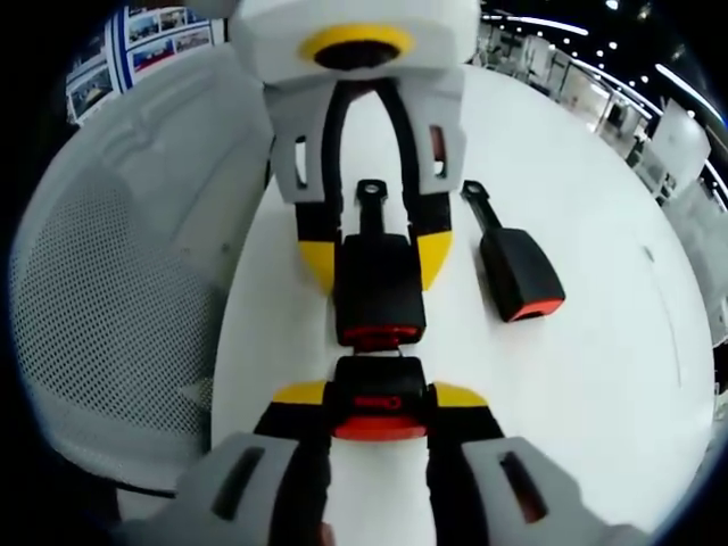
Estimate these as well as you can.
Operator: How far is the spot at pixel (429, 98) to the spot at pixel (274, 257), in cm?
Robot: Best guess: 15.5 cm.
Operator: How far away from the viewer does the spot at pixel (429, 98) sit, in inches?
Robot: About 3.4 in.
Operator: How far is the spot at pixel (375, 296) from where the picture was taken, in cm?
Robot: Close to 13.3 cm.
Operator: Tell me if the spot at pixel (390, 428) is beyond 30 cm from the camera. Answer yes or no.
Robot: No.
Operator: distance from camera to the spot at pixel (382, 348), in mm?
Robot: Close to 139 mm.
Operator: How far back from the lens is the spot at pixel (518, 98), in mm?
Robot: 550 mm from the camera.
